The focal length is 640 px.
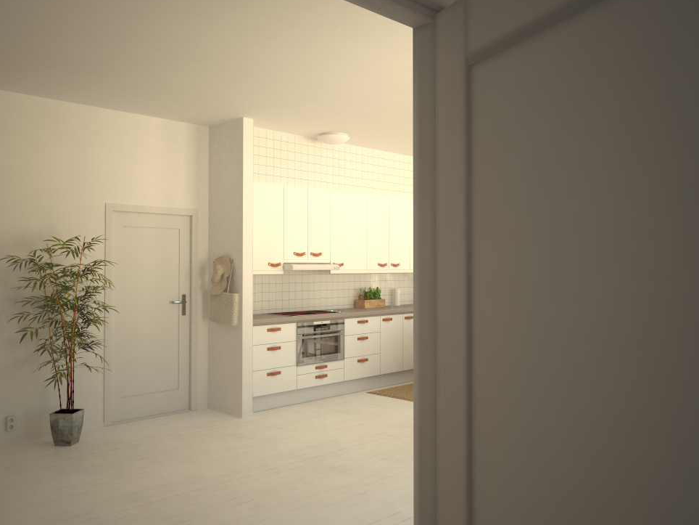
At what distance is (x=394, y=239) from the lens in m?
8.17

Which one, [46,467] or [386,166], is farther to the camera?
[386,166]

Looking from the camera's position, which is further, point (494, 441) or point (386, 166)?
point (386, 166)

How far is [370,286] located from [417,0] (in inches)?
280

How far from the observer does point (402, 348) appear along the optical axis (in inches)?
312

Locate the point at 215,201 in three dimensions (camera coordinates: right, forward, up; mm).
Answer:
(-1362, 6561, 621)

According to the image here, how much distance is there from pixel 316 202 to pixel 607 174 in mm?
6434

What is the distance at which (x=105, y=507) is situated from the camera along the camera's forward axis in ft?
12.9

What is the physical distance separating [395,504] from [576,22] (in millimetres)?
3536

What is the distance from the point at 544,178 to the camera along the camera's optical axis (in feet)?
3.30

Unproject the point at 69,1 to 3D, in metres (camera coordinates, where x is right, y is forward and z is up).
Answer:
(-1.53, 3.51, 1.42)

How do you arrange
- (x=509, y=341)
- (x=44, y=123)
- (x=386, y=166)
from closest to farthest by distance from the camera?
(x=509, y=341) → (x=44, y=123) → (x=386, y=166)

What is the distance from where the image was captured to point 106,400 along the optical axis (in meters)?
5.90

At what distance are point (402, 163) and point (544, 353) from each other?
7.44 m

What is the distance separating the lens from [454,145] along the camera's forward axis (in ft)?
4.05

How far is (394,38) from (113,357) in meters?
3.88

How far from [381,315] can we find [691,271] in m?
6.94

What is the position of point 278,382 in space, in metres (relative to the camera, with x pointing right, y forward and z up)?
(-0.72, 6.59, -1.22)

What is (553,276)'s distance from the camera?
0.98 metres

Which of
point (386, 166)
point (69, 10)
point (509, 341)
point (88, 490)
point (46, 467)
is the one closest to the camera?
point (509, 341)

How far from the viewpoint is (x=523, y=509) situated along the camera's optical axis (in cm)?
105

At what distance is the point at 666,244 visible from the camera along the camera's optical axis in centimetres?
79

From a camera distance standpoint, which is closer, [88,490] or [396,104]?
[88,490]
